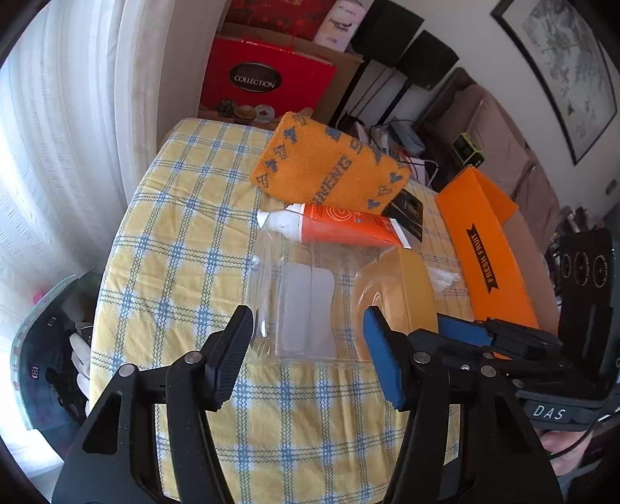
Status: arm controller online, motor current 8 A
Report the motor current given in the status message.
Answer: 8 A
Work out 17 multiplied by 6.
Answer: 102
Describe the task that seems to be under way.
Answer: Handling a clear plastic container
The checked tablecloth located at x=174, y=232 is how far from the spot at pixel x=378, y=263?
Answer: Just about 165mm.
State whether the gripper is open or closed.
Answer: The gripper is open, with its two fingers apart.
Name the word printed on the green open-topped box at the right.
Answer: The box is orange; it says "Fresh Fruit"
